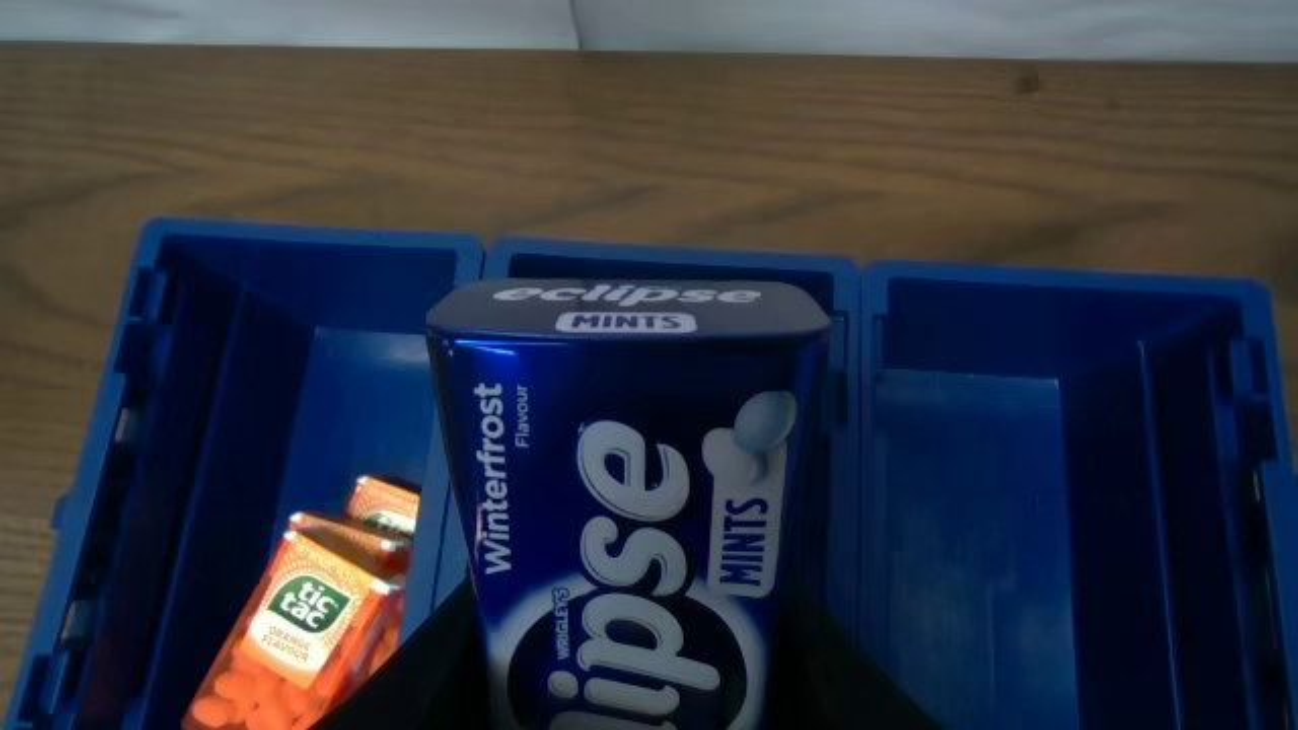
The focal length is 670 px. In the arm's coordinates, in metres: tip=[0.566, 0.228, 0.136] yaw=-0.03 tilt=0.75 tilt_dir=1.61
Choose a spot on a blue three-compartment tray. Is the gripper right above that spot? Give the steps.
Blue three-compartment tray: at (1047, 558)
Where the gripper would land: (647, 575)
Offset right in the image ≈ 0.128 m
Offset up in the image ≈ 0.002 m
Image right, in the arm's axes = (cos(yaw), sin(yaw)) = (cos(-0.03), sin(-0.03)) = (1.000, -0.030)
Image up, in the arm's axes = (-sin(yaw), cos(yaw)) = (0.030, 1.000)
Move = offset right * image right + offset up * image up = 0.128 * (1.000, -0.030) + 0.002 * (0.030, 1.000) = (0.128, -0.002) m
Target = tip + move = (0.566, 0.228) + (0.128, -0.002) = (0.694, 0.226) m
Length of the move = sqrt(0.128^2 + (-0.002)^2) = 0.128 m
Lined up (within 0.02 m)? 0.128 >= 0.02, so no
